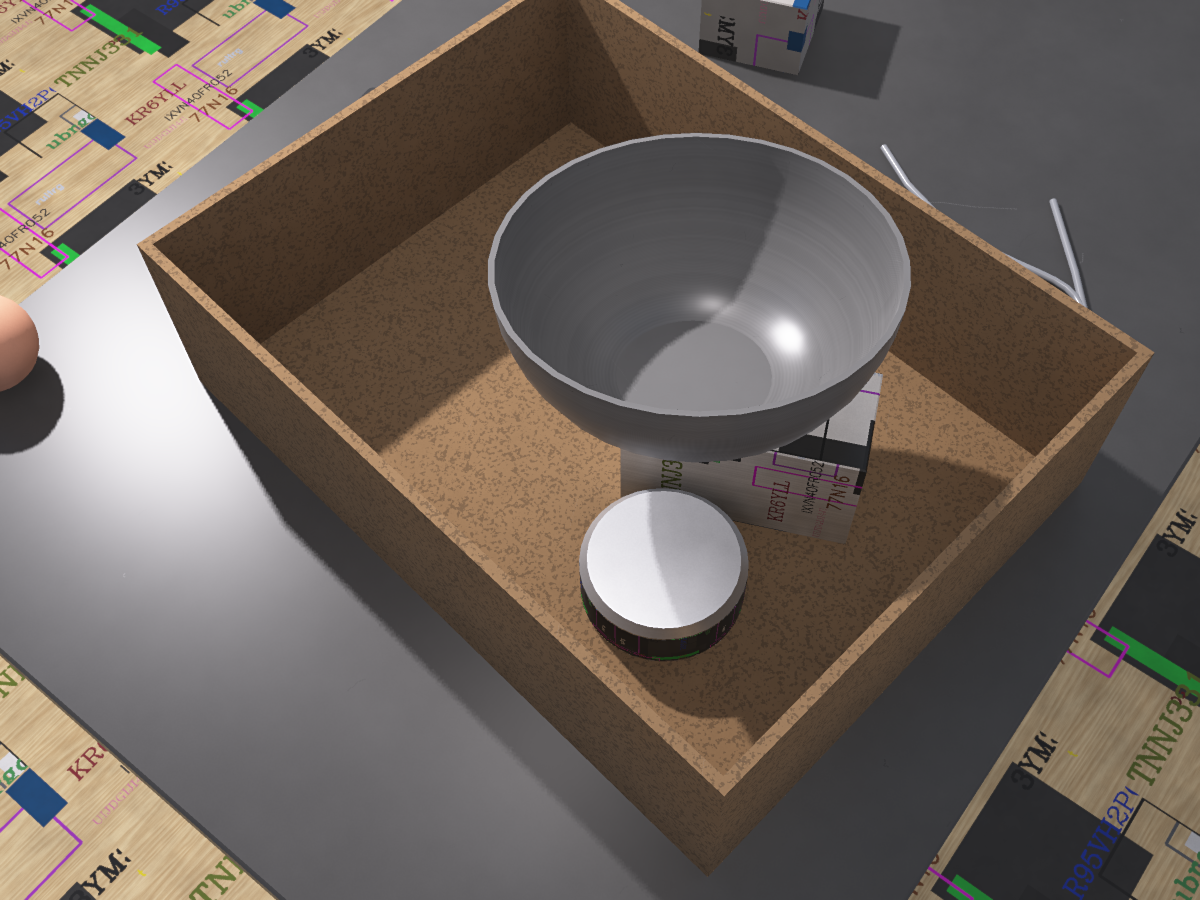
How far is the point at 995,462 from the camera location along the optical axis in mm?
739

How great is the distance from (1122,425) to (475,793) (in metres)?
0.410

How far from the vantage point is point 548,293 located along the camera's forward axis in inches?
26.37

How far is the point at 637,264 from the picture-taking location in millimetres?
698

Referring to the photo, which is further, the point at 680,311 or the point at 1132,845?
the point at 1132,845

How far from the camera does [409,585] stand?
2.315 feet

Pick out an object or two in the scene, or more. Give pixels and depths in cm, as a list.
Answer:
- can (663, 574): 66.6 cm

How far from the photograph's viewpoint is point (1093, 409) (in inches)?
24.26

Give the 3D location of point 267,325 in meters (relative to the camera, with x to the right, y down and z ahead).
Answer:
(-0.194, -0.073, 0.783)

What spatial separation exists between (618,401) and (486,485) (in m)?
0.195

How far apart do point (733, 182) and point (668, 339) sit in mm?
87

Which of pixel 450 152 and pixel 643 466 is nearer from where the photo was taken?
pixel 643 466

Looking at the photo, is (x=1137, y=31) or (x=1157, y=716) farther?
(x=1157, y=716)

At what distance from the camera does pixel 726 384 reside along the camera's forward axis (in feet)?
2.181

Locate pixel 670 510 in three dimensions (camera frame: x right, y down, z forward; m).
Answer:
(0.036, 0.031, 0.685)

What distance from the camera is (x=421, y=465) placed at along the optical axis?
2.437ft

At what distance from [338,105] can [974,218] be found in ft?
1.381

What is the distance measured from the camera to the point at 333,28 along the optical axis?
7.335 ft
